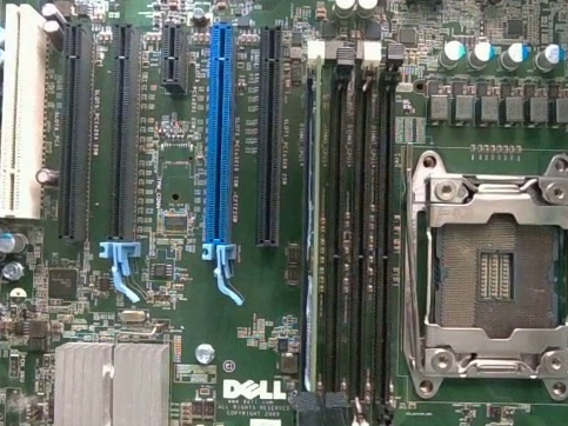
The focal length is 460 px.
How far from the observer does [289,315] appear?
0.19m

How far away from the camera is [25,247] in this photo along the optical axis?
199 millimetres

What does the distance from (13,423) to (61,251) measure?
0.248ft

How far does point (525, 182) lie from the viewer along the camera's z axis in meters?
0.19

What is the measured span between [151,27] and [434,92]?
12.5 cm

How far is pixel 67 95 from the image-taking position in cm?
19.4

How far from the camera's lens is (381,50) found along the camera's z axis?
200 millimetres

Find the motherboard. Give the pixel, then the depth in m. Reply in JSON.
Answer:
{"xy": [179, 337], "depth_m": 0.194}

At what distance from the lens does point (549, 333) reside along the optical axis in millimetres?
185

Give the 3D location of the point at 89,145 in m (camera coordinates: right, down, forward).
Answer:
(-0.082, -0.029, 0.200)

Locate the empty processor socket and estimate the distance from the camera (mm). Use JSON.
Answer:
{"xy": [501, 274], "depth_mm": 190}

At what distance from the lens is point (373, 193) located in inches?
7.64

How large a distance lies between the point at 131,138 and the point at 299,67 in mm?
77

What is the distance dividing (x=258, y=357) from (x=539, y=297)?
0.395 feet

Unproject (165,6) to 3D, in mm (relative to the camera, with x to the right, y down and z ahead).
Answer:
(-51, -89, 205)

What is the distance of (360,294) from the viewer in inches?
7.51
